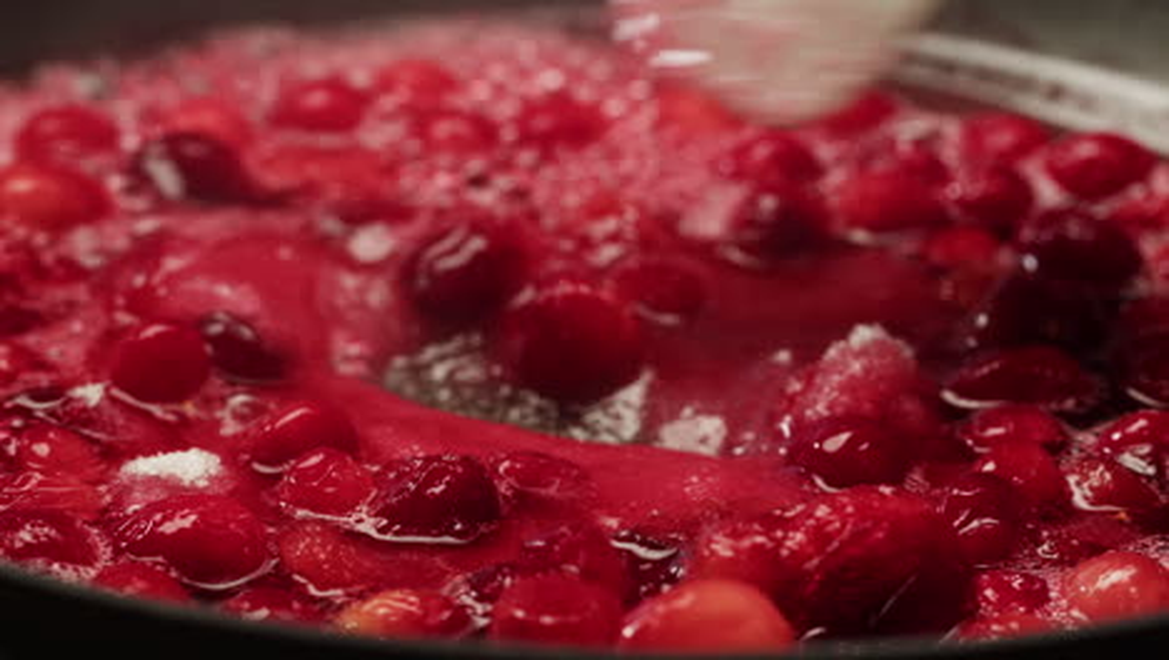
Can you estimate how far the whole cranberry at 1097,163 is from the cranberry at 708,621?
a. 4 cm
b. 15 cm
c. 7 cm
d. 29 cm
b
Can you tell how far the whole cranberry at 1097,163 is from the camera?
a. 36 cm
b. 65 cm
a
